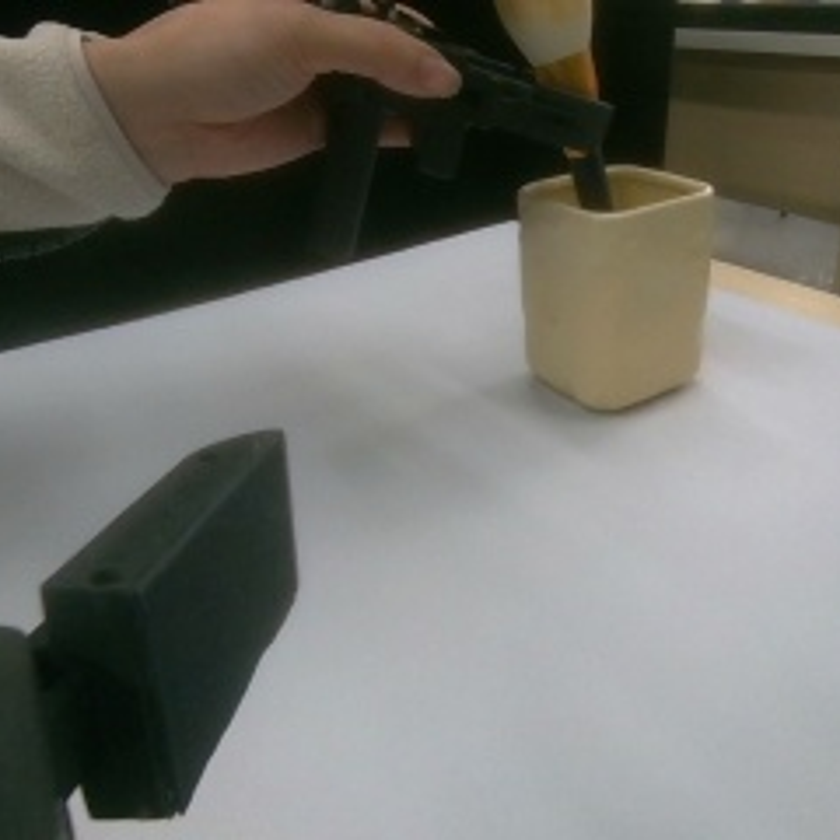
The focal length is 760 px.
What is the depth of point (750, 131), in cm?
186.3
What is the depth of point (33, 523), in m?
0.35
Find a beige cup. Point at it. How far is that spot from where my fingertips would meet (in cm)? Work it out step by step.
Where the fingertips would meet: pixel (570, 464), depth: about 11.2 cm
Beige cup: pixel (617, 267), depth: about 36.5 cm
Ahead = object depth - fingertip depth = 36.5 - 11.2 = 25.3 cm
Right of the fingertips: about 4.3 cm
Down from the fingertips: about -7.9 cm
Straight-line distance = sqrt(ahead^2 + right^2 + down^2) = sqrt(25.3^2 + 4.3^2 + (-7.9)^2) = 26.9 cm
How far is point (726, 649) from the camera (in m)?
0.27
